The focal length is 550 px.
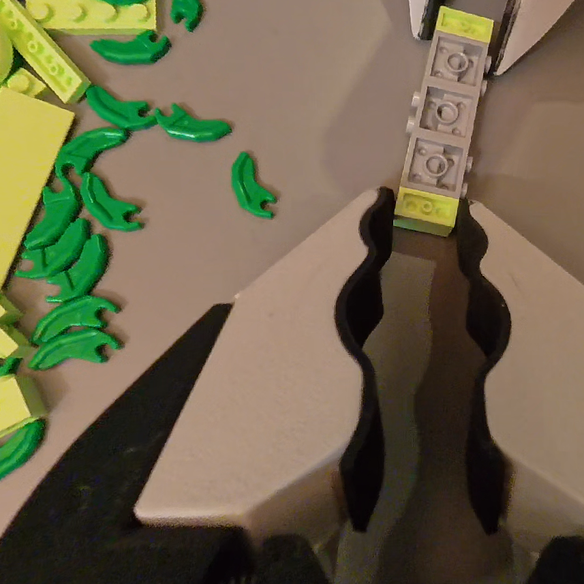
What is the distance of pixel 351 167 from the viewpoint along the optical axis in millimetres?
153

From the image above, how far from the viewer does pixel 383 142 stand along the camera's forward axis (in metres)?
0.153

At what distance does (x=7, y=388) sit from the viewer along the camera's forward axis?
0.144 metres

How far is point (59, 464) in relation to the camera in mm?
82

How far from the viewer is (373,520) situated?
13.7 cm

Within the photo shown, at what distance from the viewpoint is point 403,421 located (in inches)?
5.54

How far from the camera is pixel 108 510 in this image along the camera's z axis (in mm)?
74

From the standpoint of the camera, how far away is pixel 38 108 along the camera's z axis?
0.517 ft
